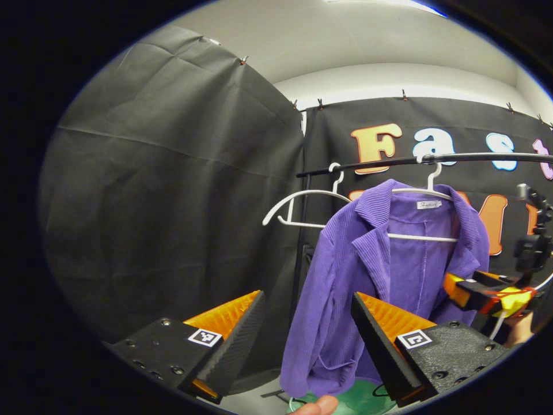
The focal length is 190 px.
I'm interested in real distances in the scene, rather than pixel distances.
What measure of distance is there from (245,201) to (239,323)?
645 mm

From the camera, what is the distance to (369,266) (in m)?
0.236

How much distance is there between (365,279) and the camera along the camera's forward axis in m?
0.252

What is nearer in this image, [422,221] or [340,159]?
[422,221]

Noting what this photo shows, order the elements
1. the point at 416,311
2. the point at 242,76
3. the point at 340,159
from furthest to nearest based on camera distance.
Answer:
the point at 340,159, the point at 242,76, the point at 416,311

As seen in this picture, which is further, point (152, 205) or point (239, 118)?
point (239, 118)

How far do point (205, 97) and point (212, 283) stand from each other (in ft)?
2.407

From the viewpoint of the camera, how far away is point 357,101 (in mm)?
889

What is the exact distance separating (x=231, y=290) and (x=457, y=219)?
2.405 feet

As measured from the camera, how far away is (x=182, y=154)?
0.495 meters

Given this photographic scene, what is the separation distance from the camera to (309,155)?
1.036 metres

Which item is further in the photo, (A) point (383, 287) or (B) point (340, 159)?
(B) point (340, 159)

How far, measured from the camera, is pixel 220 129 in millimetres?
601

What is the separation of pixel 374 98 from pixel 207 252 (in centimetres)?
125.3

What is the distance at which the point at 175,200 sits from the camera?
490 mm

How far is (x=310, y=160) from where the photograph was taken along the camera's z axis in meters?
1.027

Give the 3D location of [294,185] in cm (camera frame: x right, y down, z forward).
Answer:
(9.5, -13.5, 100.4)

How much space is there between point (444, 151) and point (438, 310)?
0.805m

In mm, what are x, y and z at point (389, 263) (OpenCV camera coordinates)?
(181, 106, 249)

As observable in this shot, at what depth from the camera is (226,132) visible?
625 millimetres

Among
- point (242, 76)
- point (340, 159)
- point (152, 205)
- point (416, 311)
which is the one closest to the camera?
point (416, 311)

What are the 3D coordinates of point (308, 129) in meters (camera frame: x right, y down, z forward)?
(0.186, -0.573, 1.078)

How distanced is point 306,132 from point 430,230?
40.84 inches
